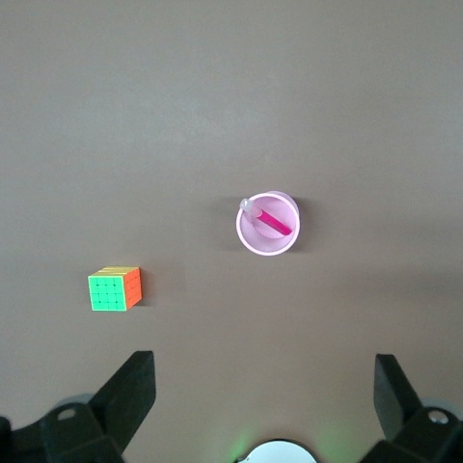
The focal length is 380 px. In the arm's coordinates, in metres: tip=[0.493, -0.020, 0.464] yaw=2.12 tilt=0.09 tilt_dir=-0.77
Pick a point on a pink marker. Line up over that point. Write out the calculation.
Pink marker: pixel (248, 206)
Spot straight below the gripper: (307, 241)
Error right in the picture ≈ -0.076 m
Error up in the picture ≈ 0.063 m
Picture right, in the arm's axes = (cos(yaw), sin(yaw)) = (cos(2.12), sin(2.12)) = (-0.522, 0.853)
Picture up, in the arm's axes = (-sin(yaw), cos(yaw)) = (-0.853, -0.522)
Move = error right × picture right + error up × picture up = -0.076 × (-0.522, 0.853) + 0.063 × (-0.853, -0.522) = (-0.014, -0.098) m
Goal = tip + move = (0.493, -0.020) + (-0.014, -0.098) = (0.479, -0.118) m
Length of the move = √((-0.014)² + (-0.098)²) = 0.099 m
Already lined up (within 0.02 m)? 0.099 ≥ 0.02, so no
